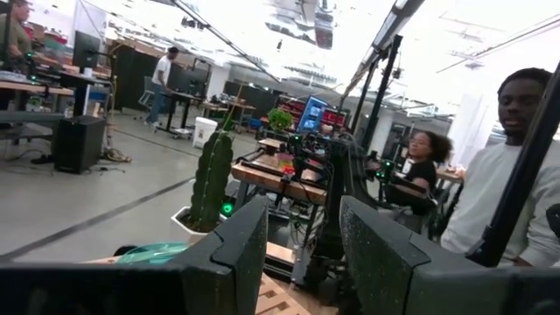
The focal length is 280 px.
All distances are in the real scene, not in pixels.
Straight-line distance, point [152, 207] to point [483, 74]? 5.19 m
Note to self: check how much farther point [483, 74] is from the camera than point [97, 243]. 2.36 m
depth check: point [168, 81] beyond point [482, 136]? Yes or no? yes
How far does point [353, 17] sit from point [168, 81]? 3.71 m
From the viewpoint of this shot, is point [353, 17] under 2 m away? Yes or no? no
Need to know the nearer one: point [152, 207] or point [354, 232]. point [354, 232]
what's the real distance point [97, 243] to point [482, 136] 5.24 m
